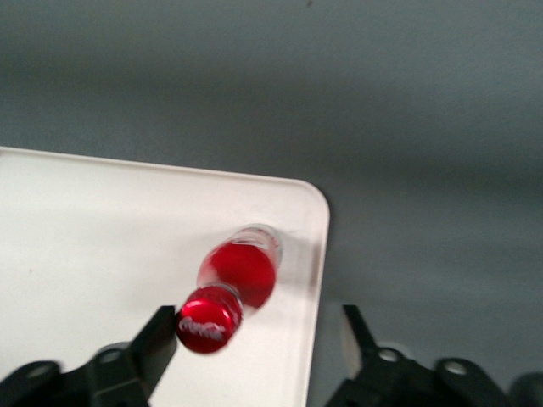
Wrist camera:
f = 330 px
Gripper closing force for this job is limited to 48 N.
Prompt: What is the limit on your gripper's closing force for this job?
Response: 48 N

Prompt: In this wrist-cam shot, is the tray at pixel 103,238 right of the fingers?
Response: No

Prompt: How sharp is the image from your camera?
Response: Slightly blurry

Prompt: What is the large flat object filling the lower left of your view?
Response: A white tray

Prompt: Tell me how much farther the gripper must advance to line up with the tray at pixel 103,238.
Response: About 18.8 cm

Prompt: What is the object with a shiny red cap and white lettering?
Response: A Coca-Cola bottle

